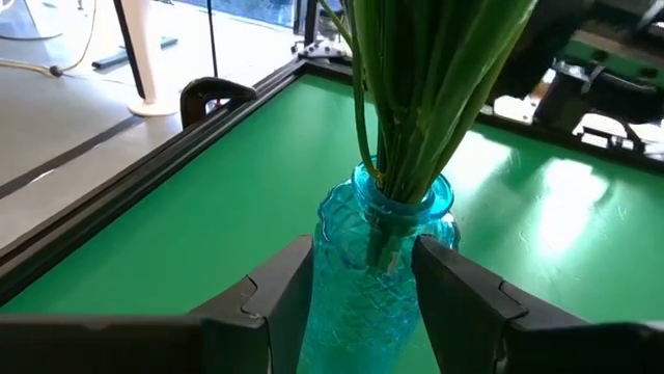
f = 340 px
Operator: The spot at (72, 18) further away than the blue vase at (379, 260)? Reply YES or NO.
Robot: YES
Operator: The spot at (356, 292) further away than the spot at (117, 55)? Reply YES or NO.
Robot: NO
Operator: The spot at (424, 358) further away than the spot at (498, 235)? Reply YES or NO.
Robot: NO
Operator: The spot at (489, 166) further away than the spot at (240, 39)? Reply YES or NO.
Robot: NO
Operator: How far is it from the spot at (498, 235) over to the blue vase at (379, 260)? (Unit: m) Round it.
Robot: approx. 0.22 meters
Operator: Q: distance between the spot at (240, 39) and the spot at (356, 292)? (Unit: m) Round it.
Robot: approx. 3.20 meters
